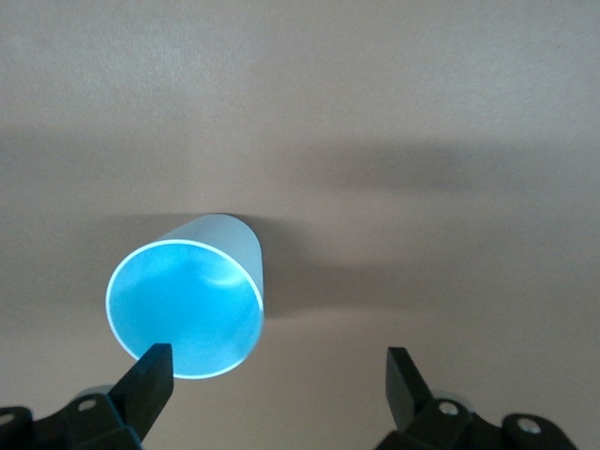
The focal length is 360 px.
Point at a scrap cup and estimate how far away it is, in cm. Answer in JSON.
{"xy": [186, 291], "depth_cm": 23.9}
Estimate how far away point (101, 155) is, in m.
0.234
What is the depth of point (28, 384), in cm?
28.8
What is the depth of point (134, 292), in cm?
19.5
